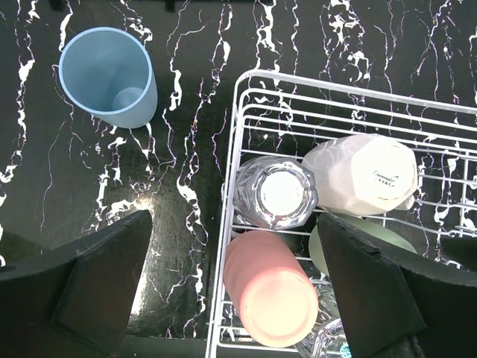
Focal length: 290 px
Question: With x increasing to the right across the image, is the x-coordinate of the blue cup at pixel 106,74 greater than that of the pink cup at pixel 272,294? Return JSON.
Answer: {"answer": "no"}

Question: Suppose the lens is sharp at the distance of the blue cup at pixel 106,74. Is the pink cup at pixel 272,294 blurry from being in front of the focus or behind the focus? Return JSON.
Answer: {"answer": "in front of the focus"}

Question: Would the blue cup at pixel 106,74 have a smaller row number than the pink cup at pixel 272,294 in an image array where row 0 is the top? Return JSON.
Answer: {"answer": "yes"}

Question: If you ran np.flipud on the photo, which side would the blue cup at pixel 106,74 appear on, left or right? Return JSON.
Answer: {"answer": "left"}

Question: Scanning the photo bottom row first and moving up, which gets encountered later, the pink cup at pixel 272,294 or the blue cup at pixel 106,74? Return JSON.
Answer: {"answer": "the blue cup"}

